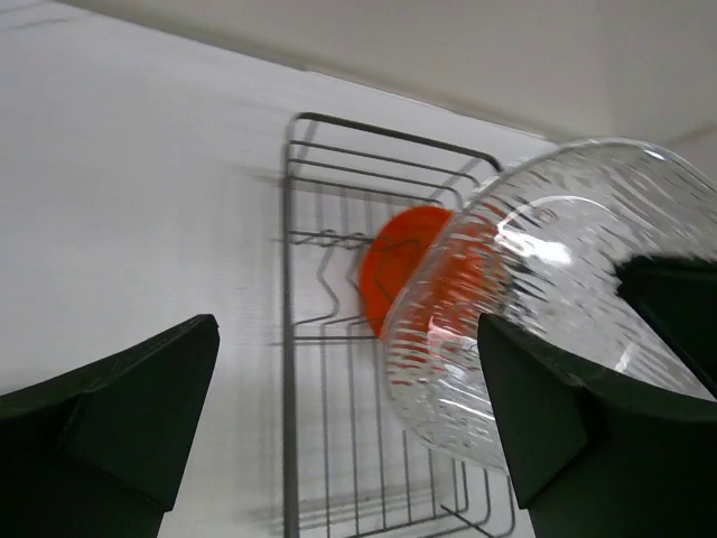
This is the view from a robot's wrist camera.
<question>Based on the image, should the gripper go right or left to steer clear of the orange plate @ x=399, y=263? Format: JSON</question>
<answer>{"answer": "left"}</answer>
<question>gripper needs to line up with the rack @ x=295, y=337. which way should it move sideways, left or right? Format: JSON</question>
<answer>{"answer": "left"}</answer>
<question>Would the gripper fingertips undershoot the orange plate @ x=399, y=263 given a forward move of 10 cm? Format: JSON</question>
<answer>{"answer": true}</answer>
